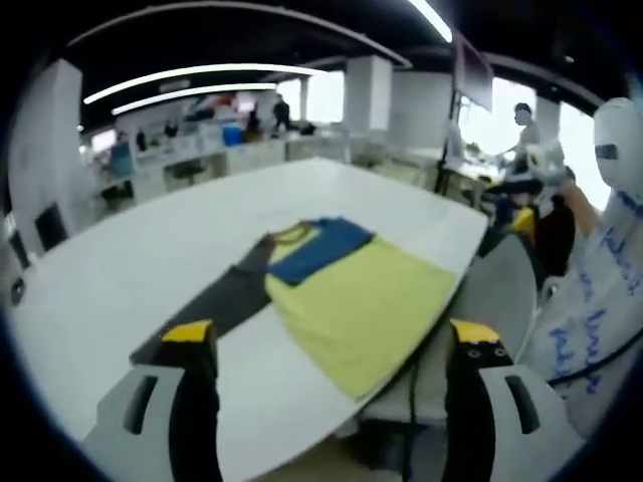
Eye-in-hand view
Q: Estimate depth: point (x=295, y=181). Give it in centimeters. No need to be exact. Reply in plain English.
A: Relative to the camera, point (x=295, y=181) sits at a depth of 101 centimeters.
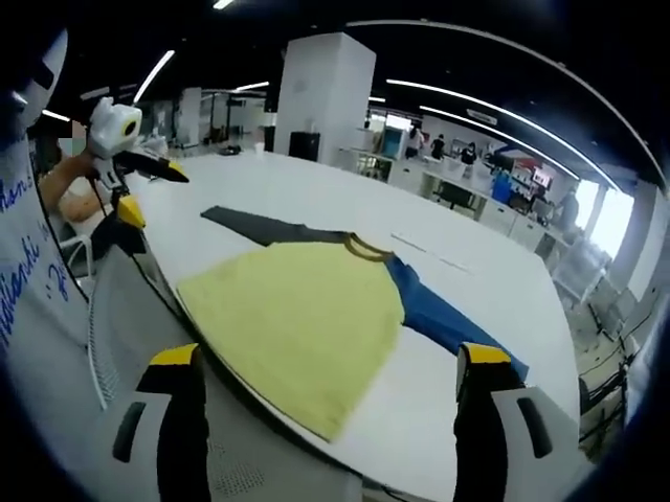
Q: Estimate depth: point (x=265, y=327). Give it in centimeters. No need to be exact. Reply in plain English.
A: Relative to the camera, point (x=265, y=327) sits at a depth of 33 centimeters.
